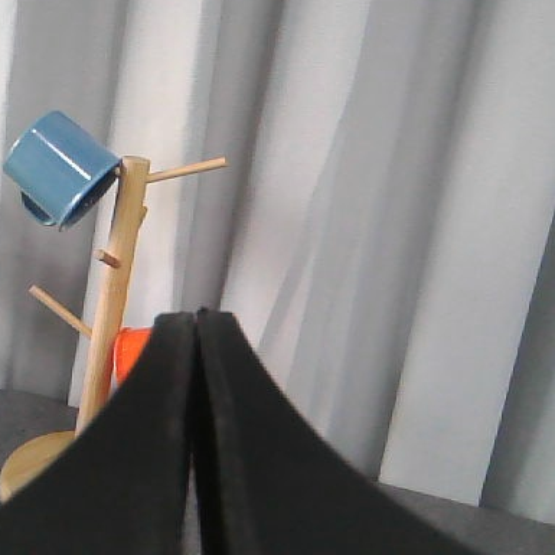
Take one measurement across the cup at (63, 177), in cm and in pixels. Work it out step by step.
Actual span ~ 7.5 cm
Edges: (18, 141), (94, 202)
Span in the image = sqrt((94 - 18)**2 + (202 - 141)**2) = 97 px
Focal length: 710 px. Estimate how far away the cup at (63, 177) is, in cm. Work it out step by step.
Depth = focal length * actual span / span in the image = 710 * 7.5 / 97 = 54.9 cm
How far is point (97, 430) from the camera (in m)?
0.077
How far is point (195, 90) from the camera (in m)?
0.629
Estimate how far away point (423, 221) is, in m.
0.647
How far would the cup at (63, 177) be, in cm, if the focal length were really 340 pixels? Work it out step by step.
Depth = focal length * actual span / span in the image = 340 * 7.5 / 97 = 26.3 cm
